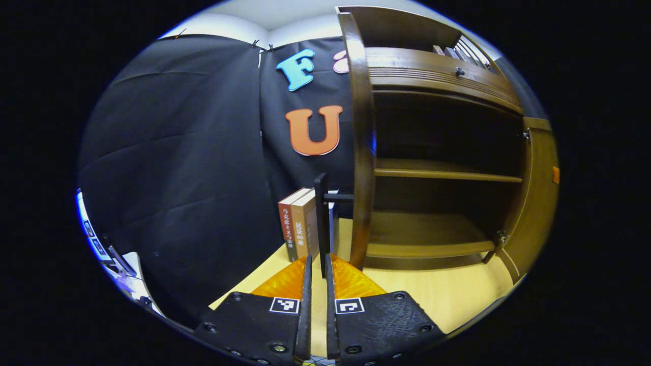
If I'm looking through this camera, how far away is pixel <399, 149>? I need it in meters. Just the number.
0.572

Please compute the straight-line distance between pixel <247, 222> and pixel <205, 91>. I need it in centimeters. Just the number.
72.9

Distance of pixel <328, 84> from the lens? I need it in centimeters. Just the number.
66.9

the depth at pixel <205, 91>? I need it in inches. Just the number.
16.5

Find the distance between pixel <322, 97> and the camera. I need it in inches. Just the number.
27.5

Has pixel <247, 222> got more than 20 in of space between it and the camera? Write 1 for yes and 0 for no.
1

